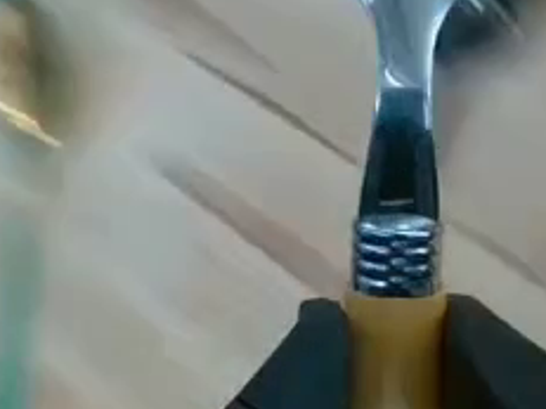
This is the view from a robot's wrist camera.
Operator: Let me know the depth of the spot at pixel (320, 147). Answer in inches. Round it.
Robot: 11 in
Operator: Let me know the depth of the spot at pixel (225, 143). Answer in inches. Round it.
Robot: 11 in
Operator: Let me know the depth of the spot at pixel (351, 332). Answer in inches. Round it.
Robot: 4 in
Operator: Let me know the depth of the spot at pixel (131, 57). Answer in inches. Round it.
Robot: 12 in
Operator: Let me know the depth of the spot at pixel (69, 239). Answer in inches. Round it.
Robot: 12 in
